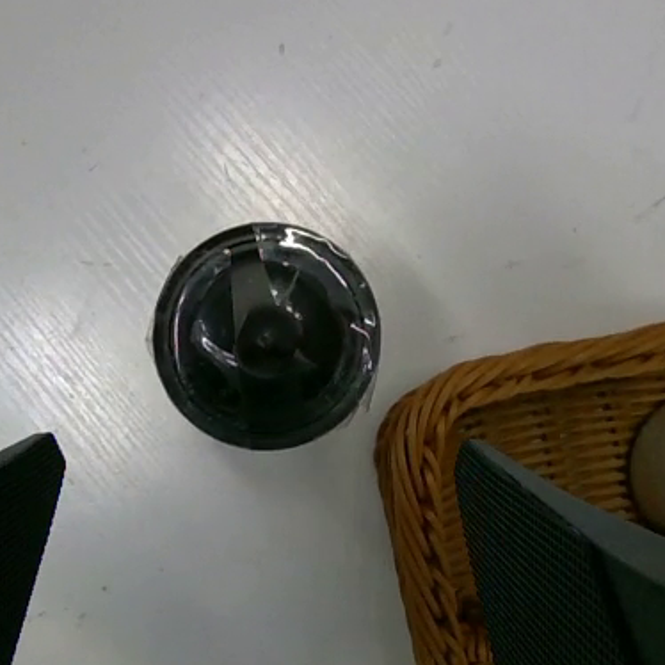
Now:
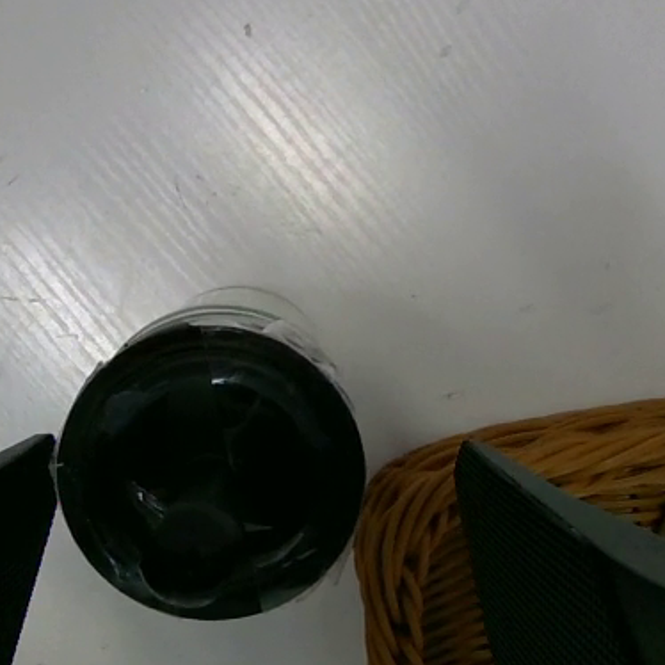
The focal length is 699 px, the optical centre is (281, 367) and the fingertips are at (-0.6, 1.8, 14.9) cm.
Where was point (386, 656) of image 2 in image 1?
[415, 525]
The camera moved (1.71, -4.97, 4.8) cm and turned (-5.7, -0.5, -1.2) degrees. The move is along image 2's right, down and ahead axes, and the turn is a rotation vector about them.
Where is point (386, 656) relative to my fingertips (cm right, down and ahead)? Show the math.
Same point in image 1: (415, 525)
Lens distortion: small
With the camera's turn undone = (415, 525) rotated by (5.7, 0.5, 1.2) degrees = (416, 456)
Shift in y = 456 - 656 = -200 px
Pixels from centre = 456 - 367 = 89 px
Depth = (focal length * move down - pixels from centre * move ahead) / shift = (699 * (-4.97) - 89 * 4.8) / (-200) = (-3474.03 - 427.2) / (-200) = -3901.23 / (-200) = 19.5 cm
Right of the camera = (x - centre x) * depth / focal length = (386 - 281) * 19.5 / 699 = 2.9 cm
Down from the camera = (y - centre y) * depth / focal length = (656 - 367) * 19.5 / 699 = 8.1 cm
From the fingertips = (right, down, depth) - fingertips = (2.9, 8.1, 19.5) - (-0.6, 1.8, 14.9) = (3.5, 6.3, 4.6) cm
Between the fingers? no
